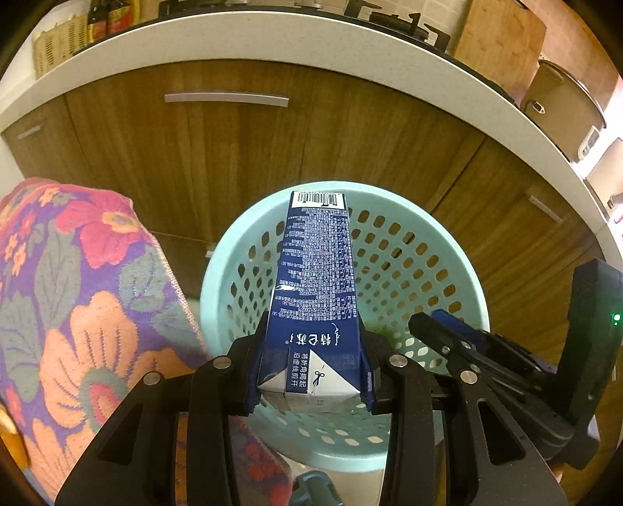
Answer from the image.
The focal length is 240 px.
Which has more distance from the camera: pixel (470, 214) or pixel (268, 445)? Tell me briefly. My answer is pixel (470, 214).
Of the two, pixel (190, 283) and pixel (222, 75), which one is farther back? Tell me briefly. Pixel (190, 283).
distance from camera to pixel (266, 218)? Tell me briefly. Around 8.4 inches.
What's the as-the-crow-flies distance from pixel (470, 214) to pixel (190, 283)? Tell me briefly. Around 27.0 inches, point to point.
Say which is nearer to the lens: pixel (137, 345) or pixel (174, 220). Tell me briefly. It's pixel (137, 345).
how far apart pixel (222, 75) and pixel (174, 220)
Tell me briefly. Best guess: 11.5 inches.
